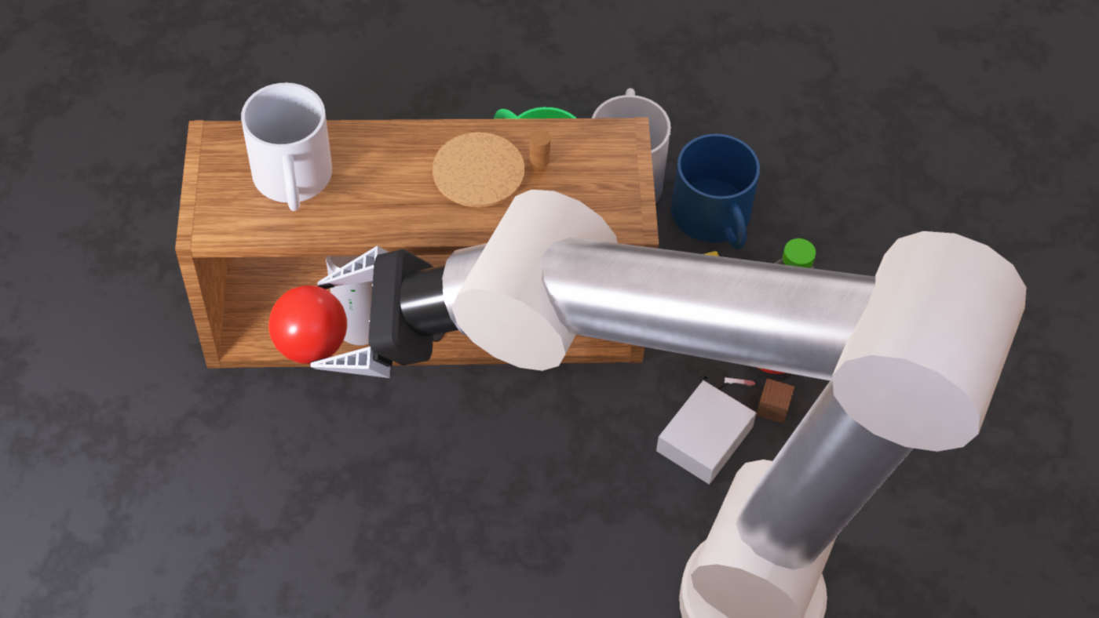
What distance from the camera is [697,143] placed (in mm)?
1859

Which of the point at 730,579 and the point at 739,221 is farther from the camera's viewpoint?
the point at 739,221

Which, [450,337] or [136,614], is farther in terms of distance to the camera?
[450,337]

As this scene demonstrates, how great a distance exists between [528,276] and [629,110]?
1.727ft

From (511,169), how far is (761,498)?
0.427 m

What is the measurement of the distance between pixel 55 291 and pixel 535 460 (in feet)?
1.804

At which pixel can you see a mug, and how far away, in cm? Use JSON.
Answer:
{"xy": [715, 176], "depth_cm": 191.7}

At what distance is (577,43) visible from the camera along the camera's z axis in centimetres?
203.3

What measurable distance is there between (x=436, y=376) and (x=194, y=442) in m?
0.255

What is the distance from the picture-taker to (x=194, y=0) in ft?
6.741

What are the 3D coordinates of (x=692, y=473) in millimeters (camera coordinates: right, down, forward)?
(144, 165, 1716)

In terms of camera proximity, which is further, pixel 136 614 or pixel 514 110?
pixel 514 110

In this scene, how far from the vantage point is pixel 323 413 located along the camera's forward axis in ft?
5.725

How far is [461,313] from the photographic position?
1.434 metres

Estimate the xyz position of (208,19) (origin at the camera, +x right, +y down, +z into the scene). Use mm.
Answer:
(-408, -346, 2038)

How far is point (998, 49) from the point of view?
80.53 inches

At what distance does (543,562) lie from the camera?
5.446 ft

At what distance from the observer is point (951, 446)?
1181 millimetres
